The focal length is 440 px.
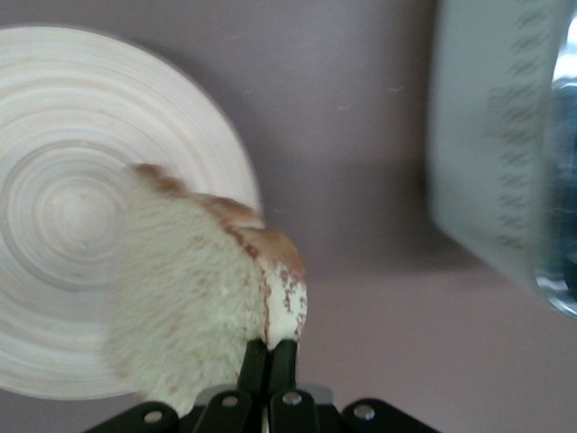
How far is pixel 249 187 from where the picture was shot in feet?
1.170

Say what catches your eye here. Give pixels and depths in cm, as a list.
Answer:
- plate [38,192]: 36.0 cm
- bread [207,288]: 16.5 cm
- toaster [523,124]: 24.7 cm

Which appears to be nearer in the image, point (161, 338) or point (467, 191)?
point (161, 338)

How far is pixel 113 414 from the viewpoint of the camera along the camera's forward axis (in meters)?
0.435

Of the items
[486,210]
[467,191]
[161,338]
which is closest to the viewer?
[161,338]

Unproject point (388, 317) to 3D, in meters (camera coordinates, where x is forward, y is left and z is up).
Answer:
(0.428, -0.098, -0.099)

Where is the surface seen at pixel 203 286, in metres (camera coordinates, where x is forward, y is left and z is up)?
(0.167, 0.032, -0.027)

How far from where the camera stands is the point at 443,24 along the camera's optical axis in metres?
0.351

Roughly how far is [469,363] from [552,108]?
0.316 meters

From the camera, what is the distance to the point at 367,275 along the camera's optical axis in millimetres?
413

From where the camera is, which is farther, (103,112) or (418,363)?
(418,363)

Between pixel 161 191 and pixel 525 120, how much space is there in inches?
8.02

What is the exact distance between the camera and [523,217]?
25.3 centimetres

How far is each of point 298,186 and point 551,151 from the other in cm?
20.6

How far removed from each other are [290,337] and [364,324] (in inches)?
11.52

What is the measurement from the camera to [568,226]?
22.5 centimetres

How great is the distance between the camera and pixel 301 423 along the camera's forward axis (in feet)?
0.349

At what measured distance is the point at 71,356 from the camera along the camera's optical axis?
398mm
